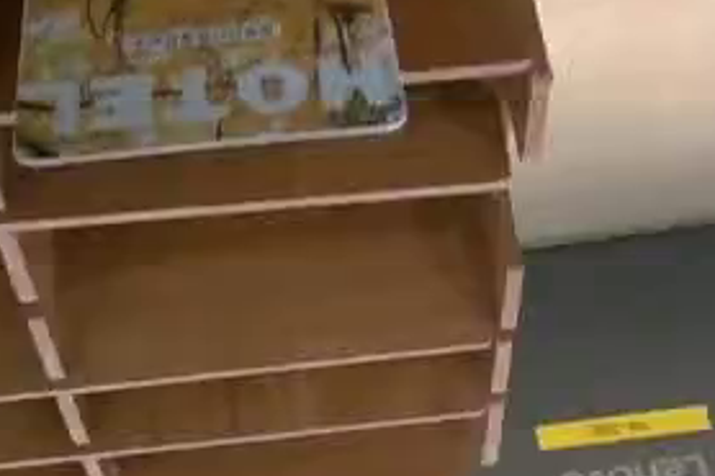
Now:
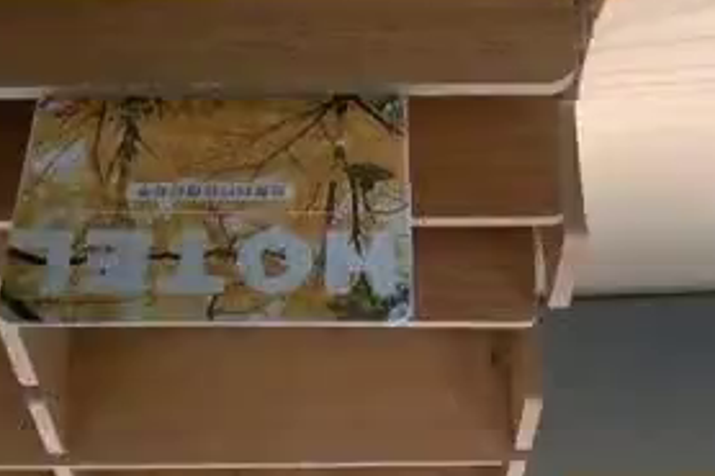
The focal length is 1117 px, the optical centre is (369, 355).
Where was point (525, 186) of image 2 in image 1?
[491, 36]
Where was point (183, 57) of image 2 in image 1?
out of view
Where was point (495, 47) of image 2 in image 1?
out of view
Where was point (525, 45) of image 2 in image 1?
out of view
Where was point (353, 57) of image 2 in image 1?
out of view
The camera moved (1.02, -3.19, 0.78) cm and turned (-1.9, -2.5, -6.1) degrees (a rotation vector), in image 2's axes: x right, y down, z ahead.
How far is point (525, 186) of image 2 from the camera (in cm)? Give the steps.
Same point in image 1: (491, 36)
Lens distortion: small
With the camera's turn undone = (491, 36) rotated by (1.9, 2.5, 6.1) degrees = (578, 11)
Disparity in y = 11 - 186 = -175 px
Pixels from centre = 11 - 355 = -344 px
Depth = (focal length * move down - pixels from centre * move ahead) / disparity = (1117 * (-3.19) - (-344) * 0.78) / (-175) = (-3563.23 - (-268.32)) / (-175) = -3294.91 / (-175) = 18.8 cm
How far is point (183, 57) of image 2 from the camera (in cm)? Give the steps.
Same point in image 1: out of view, so can't triangulate
Estimated depth ~ 16.5 cm
